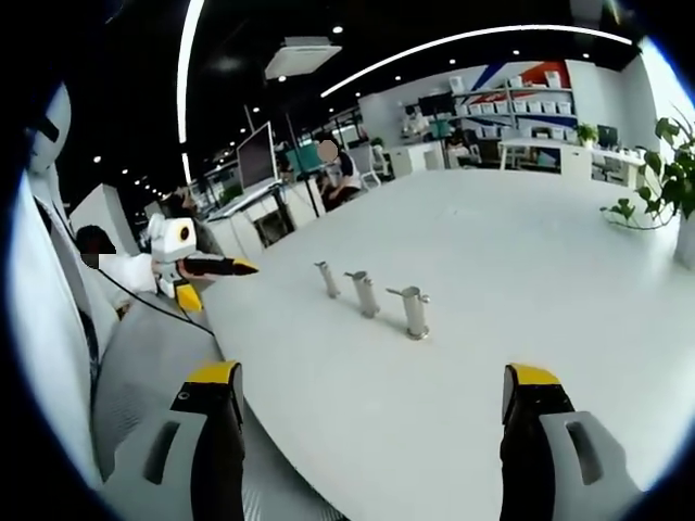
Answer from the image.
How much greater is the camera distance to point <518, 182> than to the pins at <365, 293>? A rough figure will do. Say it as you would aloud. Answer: three hundred sixty-two millimetres
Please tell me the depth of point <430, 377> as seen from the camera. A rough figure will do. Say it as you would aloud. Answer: two hundred five millimetres
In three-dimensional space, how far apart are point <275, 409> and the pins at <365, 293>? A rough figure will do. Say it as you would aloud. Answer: one hundred eighty-two millimetres
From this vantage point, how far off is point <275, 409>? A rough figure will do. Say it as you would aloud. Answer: two hundred nine millimetres
